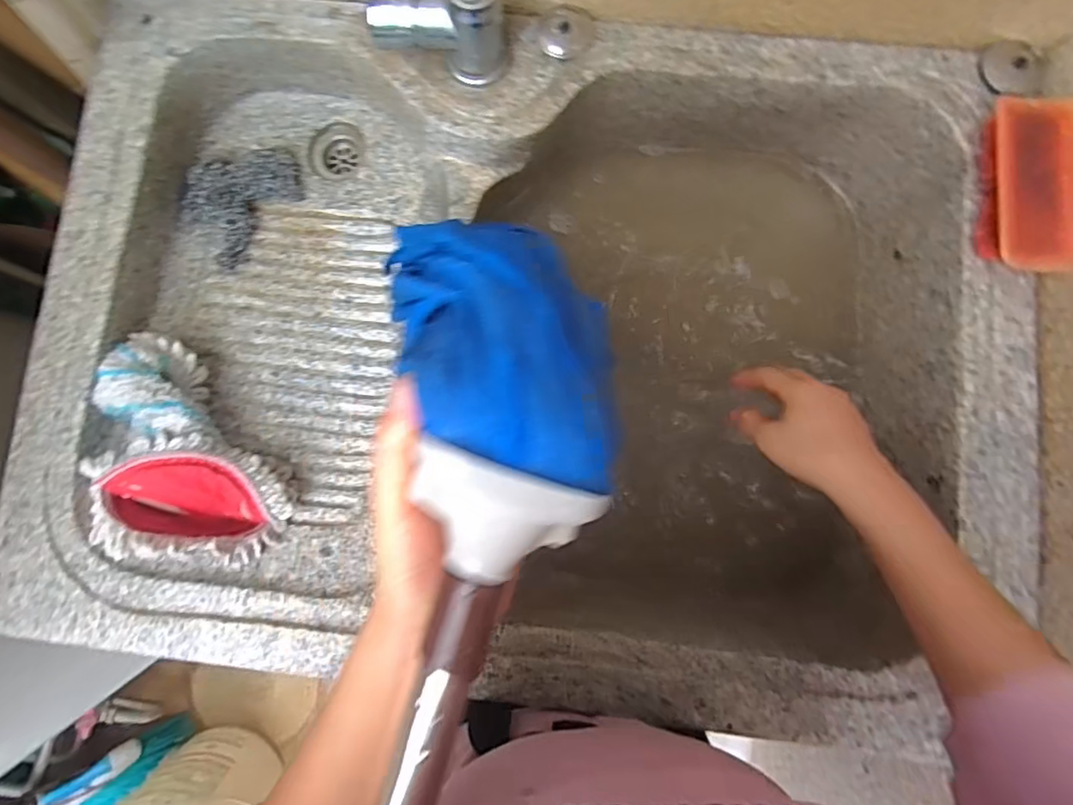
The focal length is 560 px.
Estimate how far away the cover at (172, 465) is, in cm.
45.1
